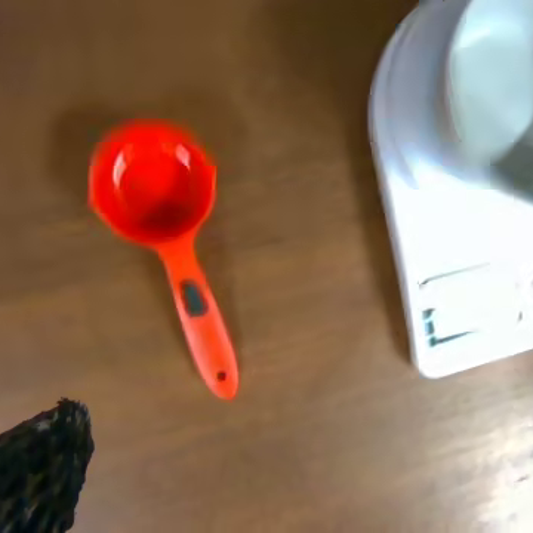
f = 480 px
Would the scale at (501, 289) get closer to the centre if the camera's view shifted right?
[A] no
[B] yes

[B]

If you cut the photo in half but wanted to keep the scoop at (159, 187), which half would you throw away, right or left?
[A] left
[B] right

[B]

